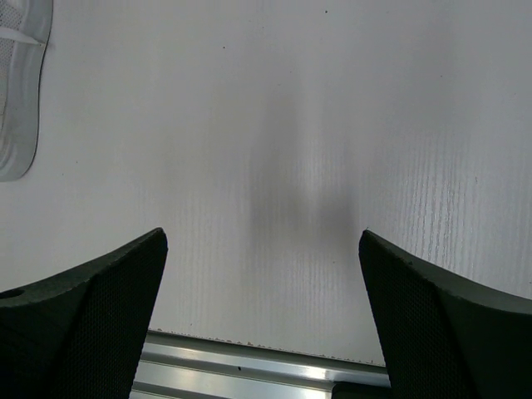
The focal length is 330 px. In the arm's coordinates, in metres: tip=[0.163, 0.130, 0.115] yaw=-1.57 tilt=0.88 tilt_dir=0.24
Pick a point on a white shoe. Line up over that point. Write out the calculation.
White shoe: at (17, 83)
Where the gripper would land: (301, 218)
Error right in the picture ~ -0.256 m
Error up in the picture ~ 0.117 m
Picture right, in the arm's axes = (cos(yaw), sin(yaw)) = (cos(-1.57), sin(-1.57)) = (0.001, -1.000)
Picture up, in the arm's axes = (-sin(yaw), cos(yaw)) = (1.000, 0.001)
Move = error right * picture right + error up * picture up = -0.256 * (0.001, -1.000) + 0.117 * (1.000, 0.001) = (0.117, 0.256) m
Goal = tip + move = (0.163, 0.130) + (0.117, 0.256) = (0.280, 0.386) m
Length of the move = sqrt(0.117**2 + 0.256**2) = 0.281 m
Lined up already (within 0.02 m)? 0.281 >= 0.02, so no
